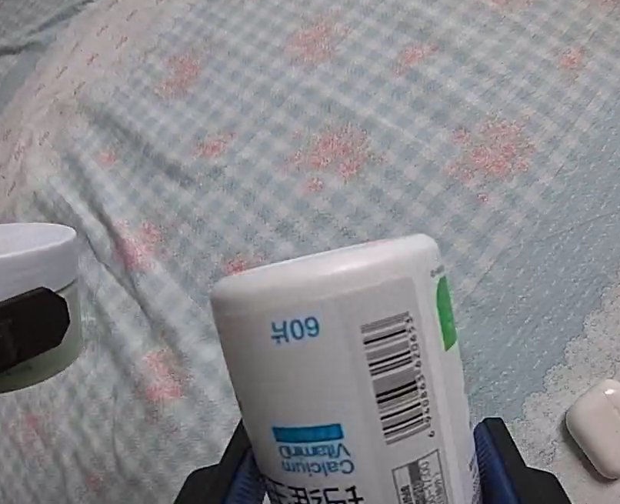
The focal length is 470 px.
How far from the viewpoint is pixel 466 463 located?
0.08 metres

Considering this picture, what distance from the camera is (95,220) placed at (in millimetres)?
369

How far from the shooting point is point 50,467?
0.33 metres

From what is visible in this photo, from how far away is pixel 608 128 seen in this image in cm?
27.4

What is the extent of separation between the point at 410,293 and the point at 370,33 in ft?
1.05

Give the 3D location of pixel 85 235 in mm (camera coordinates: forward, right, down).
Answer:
(369, -191, -19)

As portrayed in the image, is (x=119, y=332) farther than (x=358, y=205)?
Yes

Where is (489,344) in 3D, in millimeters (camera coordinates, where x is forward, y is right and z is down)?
(265, 108, 54)

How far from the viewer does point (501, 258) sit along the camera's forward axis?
275mm

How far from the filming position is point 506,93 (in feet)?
0.98

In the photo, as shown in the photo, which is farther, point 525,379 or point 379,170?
point 379,170

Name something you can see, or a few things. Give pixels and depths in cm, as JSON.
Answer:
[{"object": "earbud case", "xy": [610, 428], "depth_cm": 21.8}, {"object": "inverted vitamin bottle", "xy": [361, 445], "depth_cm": 7.4}]

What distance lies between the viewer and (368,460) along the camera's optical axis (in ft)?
0.24

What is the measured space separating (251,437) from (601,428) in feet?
0.76

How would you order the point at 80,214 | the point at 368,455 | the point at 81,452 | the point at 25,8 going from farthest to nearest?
the point at 25,8, the point at 80,214, the point at 81,452, the point at 368,455

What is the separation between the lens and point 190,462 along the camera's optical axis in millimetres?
298

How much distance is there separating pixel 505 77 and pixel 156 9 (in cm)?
34.1

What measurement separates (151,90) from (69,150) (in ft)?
0.32
